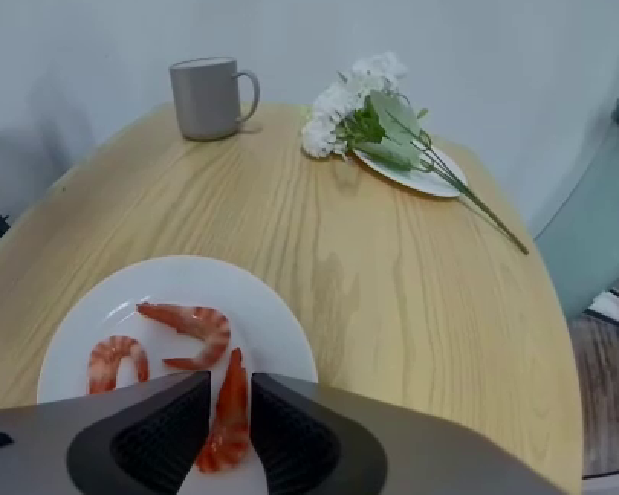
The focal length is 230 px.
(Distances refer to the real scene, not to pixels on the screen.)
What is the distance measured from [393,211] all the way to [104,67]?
1.050m

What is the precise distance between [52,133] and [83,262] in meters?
1.388

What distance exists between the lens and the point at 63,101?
0.563 metres

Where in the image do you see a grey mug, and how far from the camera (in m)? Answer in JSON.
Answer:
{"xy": [205, 100], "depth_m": 0.226}

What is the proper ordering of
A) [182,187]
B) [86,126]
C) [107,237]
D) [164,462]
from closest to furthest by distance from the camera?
[164,462] < [107,237] < [182,187] < [86,126]

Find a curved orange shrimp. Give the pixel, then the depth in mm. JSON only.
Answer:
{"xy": [225, 430], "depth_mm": 94}

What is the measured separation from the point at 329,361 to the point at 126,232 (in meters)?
0.182

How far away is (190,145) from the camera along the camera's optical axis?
25.5 cm

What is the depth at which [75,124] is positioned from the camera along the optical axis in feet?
2.141

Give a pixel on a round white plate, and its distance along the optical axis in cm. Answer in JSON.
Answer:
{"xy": [277, 326], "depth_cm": 12.1}

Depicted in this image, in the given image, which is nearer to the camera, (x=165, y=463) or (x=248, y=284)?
(x=165, y=463)

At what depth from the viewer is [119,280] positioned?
0.113 meters

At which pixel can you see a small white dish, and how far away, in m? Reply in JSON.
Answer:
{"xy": [422, 176], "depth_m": 0.268}

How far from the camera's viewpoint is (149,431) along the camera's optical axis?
4.7cm

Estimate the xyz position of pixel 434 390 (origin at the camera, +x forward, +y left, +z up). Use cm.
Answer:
(12.2, -7.9, -8.0)

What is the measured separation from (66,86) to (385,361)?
4.397 ft

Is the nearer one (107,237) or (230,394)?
(230,394)

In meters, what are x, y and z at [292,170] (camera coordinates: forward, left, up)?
(0.239, 0.015, 0.080)

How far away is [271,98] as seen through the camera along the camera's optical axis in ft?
2.098

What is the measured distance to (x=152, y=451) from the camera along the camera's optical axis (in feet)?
0.154

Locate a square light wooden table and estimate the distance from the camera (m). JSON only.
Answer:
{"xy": [392, 295], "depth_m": 0.159}

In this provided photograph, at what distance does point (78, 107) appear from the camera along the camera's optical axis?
600 millimetres
